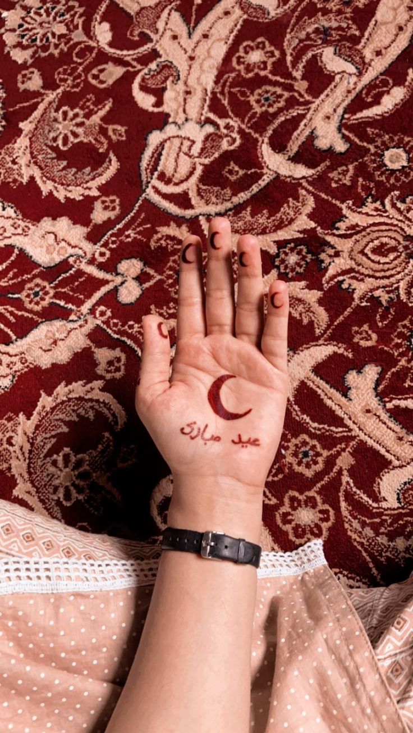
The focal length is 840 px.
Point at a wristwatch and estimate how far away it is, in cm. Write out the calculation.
Position in the image: (212, 545)
Edge pixels: (163, 536), (260, 555)
Apparent span = sqrt((260 - 163)^2 + (555 - 536)^2) = 99 px
Actual span: about 6.1 cm
Distance from the camera = focal length * actual span / apparent span = 840 * 6.1 / 99 = 51.8 cm
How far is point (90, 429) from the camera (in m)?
0.674
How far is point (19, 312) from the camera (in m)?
0.712
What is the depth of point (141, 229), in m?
0.729
